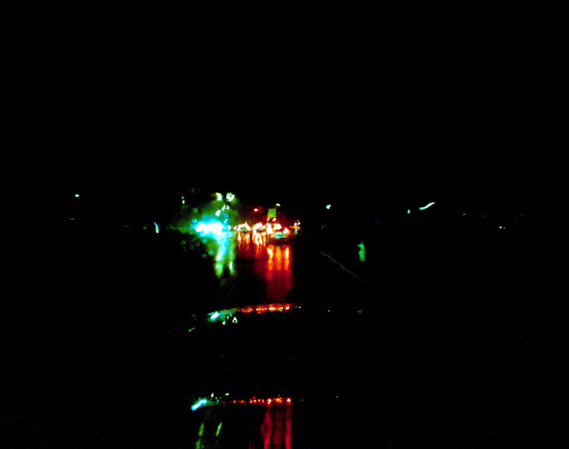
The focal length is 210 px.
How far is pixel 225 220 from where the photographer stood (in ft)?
200

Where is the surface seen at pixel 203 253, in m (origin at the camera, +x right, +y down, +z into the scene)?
(-4.54, 1.59, 11.34)

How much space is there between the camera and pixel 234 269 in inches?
277

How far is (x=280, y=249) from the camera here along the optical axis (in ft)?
54.6

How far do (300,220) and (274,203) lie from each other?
410 inches

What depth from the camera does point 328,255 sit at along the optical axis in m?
9.81

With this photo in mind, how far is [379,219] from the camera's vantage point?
42.8ft

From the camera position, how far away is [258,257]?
9670mm

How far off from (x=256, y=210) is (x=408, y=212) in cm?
5871

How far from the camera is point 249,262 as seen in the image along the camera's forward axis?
8472 mm

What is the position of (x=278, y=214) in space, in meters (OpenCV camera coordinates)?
(-3.04, -2.87, 68.14)

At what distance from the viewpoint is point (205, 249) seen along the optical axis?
500 inches

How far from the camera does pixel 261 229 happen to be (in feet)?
137

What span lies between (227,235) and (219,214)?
637 centimetres

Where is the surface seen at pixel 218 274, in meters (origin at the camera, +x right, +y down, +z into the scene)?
(-2.13, 1.54, 6.46)

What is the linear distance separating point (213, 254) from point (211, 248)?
2611 millimetres

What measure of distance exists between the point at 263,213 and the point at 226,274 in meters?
61.6
